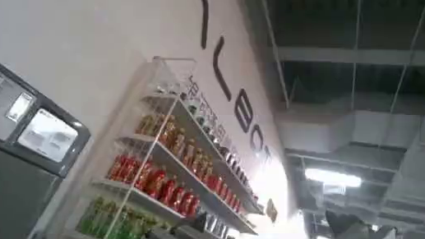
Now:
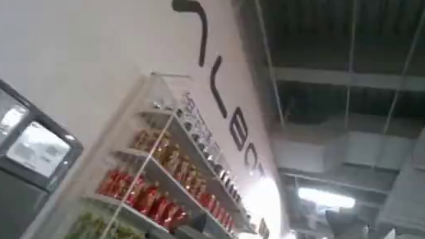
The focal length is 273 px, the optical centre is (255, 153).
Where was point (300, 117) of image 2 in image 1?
[305, 97]
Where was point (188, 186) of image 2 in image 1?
[195, 170]
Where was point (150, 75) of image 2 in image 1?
[153, 60]
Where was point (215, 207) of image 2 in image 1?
[222, 189]
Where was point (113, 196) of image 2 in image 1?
[122, 181]
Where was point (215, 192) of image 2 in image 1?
[222, 174]
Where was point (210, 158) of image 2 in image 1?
[215, 140]
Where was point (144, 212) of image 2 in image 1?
[153, 195]
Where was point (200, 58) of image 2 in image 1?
[202, 40]
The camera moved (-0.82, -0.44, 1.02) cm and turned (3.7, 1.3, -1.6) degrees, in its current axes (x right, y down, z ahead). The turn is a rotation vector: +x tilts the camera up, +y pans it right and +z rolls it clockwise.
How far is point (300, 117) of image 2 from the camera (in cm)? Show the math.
In image 1: (305, 97)
Lens distortion: small
Corrected for the turn = (305, 97) rotated by (-3.7, -1.3, 1.6) degrees = (299, 117)
Parallax in x = 299 - 300 = -1 px, too small to triangulate
Depth ≈ 608.6 cm
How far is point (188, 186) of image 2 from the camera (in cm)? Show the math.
In image 1: (195, 170)
Lens distortion: small
Corrected for the turn = (195, 170) rotated by (-3.7, -1.3, 1.6) degrees = (187, 186)
Parallax in x = 187 - 188 = -1 px, too small to triangulate
Depth ≈ 254.4 cm
